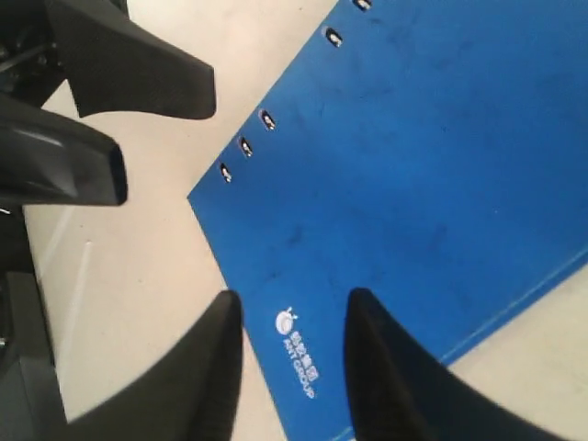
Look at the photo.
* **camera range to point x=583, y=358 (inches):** 5.2
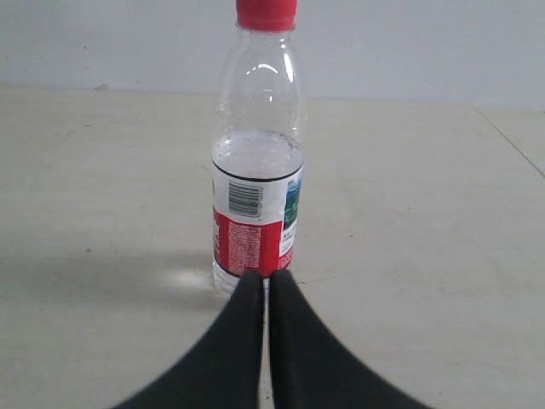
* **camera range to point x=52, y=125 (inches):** 22.4
